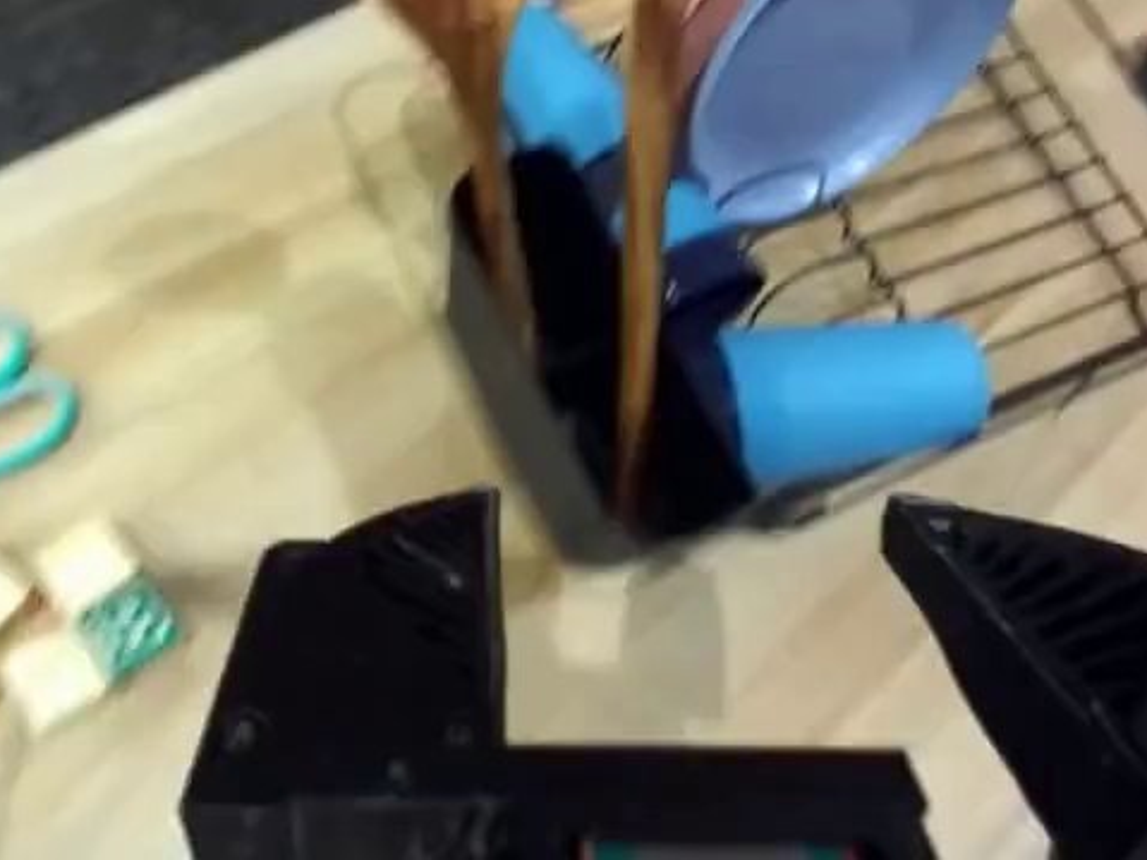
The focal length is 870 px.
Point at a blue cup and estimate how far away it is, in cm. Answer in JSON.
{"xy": [856, 391], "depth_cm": 34.3}
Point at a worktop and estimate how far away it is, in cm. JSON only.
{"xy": [221, 310], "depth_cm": 41.3}
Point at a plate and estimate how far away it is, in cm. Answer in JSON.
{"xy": [832, 94], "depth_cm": 43.4}
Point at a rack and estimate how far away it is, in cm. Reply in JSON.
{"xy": [987, 214], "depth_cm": 51.5}
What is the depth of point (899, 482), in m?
0.45
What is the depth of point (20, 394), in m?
0.38
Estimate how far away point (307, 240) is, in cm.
43.2
